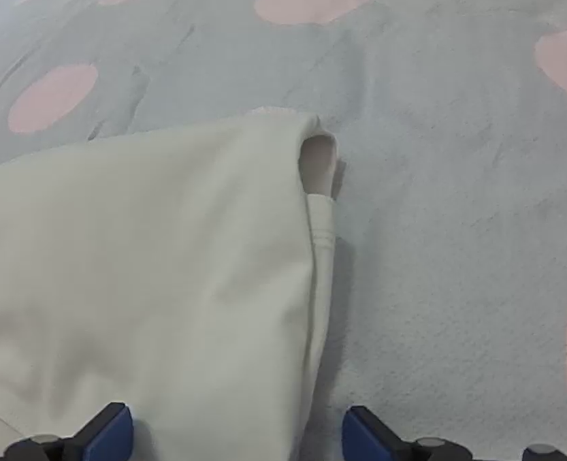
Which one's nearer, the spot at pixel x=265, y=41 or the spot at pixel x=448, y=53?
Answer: The spot at pixel x=448, y=53 is closer to the camera.
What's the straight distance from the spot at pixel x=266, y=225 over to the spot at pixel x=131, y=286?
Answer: Around 5.2 cm.
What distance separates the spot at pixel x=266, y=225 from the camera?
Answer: The spot at pixel x=266, y=225 sits about 16.9 cm away.
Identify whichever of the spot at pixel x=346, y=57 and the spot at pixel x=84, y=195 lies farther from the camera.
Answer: The spot at pixel x=346, y=57 lies farther out.
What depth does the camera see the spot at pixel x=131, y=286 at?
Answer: I'd estimate 17.3 cm.
